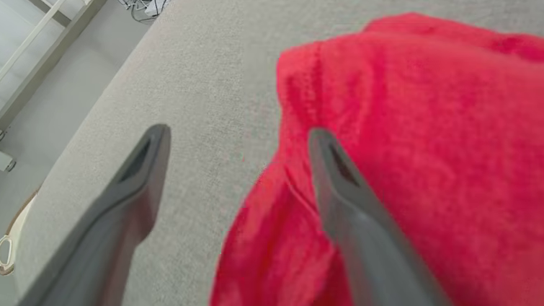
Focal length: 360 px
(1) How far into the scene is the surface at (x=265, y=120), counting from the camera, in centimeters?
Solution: 20.3cm
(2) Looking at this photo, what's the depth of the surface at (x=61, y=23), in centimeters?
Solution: 219.0cm
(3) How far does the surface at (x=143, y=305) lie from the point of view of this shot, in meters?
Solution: 0.188m
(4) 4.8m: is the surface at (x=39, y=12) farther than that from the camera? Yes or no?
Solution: No
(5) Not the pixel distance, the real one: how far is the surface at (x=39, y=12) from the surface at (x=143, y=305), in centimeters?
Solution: 262.9cm
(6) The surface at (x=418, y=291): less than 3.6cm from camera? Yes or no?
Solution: No
